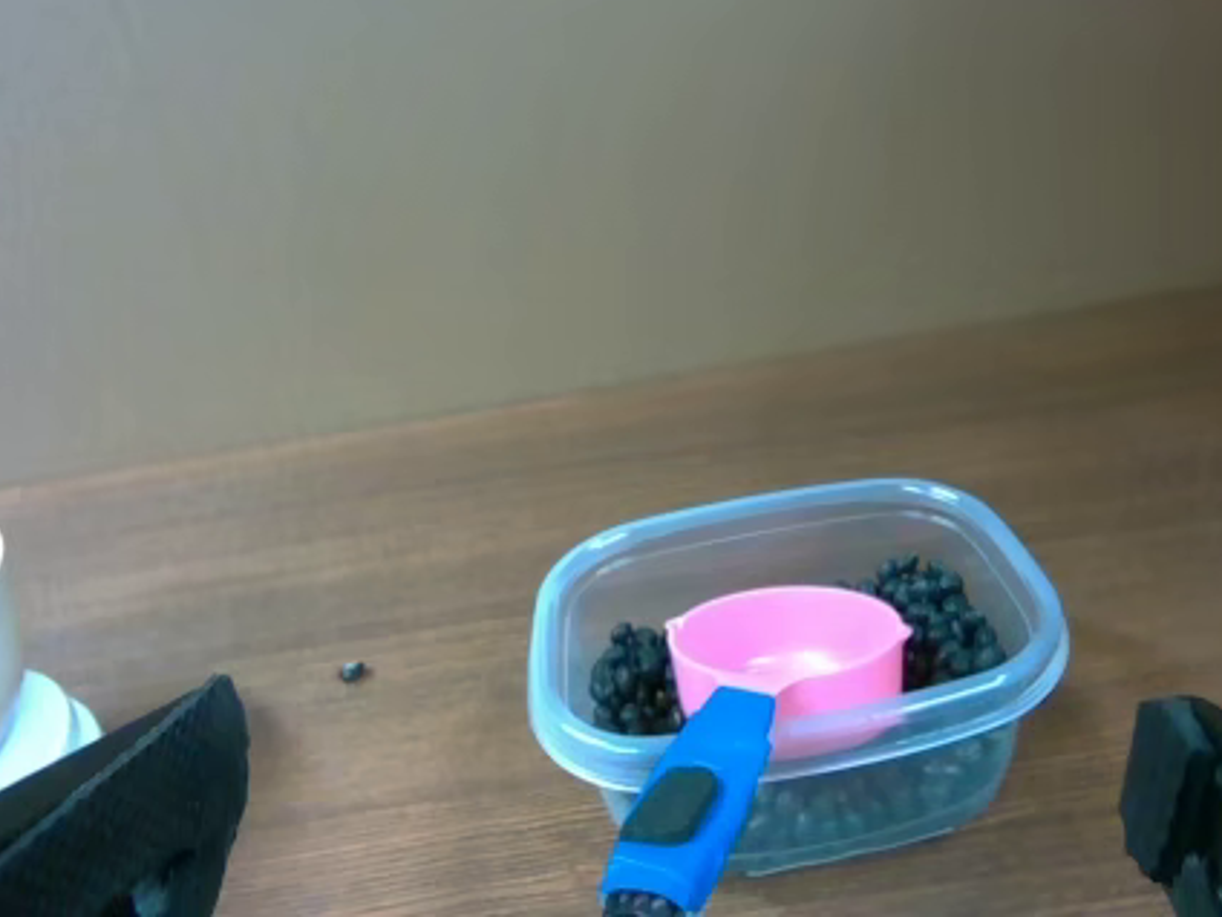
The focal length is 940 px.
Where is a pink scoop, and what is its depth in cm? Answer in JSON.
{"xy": [799, 644], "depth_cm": 30.4}
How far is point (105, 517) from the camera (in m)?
0.56
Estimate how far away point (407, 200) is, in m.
0.57
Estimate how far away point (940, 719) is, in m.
0.24
